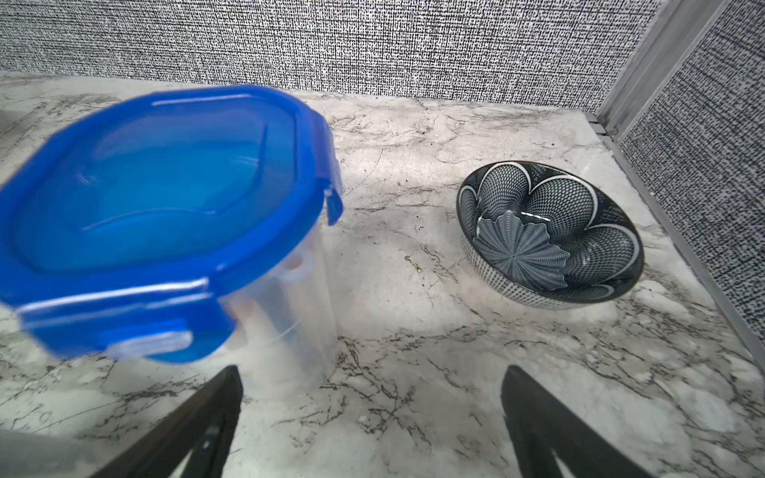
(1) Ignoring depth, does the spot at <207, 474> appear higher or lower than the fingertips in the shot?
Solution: Lower
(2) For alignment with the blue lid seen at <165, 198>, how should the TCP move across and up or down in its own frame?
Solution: Left: 61 mm, then up: 61 mm
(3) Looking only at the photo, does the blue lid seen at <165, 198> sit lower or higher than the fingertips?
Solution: Higher
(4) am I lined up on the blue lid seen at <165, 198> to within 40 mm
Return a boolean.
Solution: False
